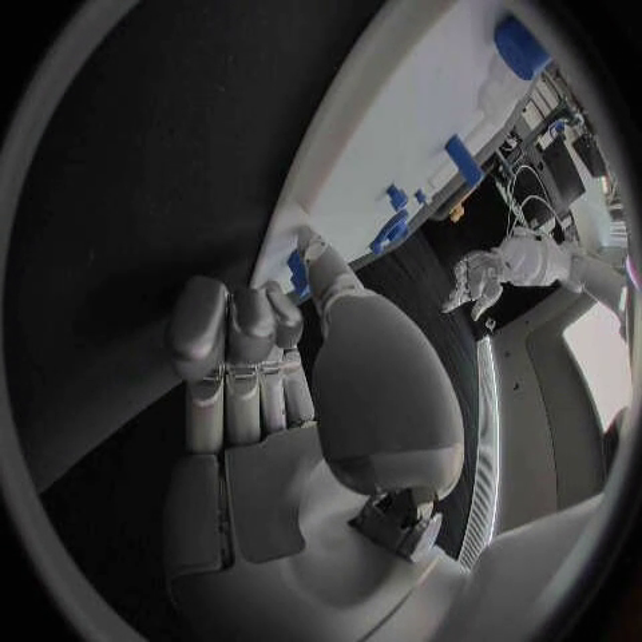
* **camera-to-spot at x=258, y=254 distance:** 12.1 cm
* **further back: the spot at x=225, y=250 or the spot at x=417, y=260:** the spot at x=417, y=260
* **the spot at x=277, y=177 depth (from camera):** 7.8 cm
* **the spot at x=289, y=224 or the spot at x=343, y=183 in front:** the spot at x=343, y=183
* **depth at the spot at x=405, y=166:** 10.5 cm
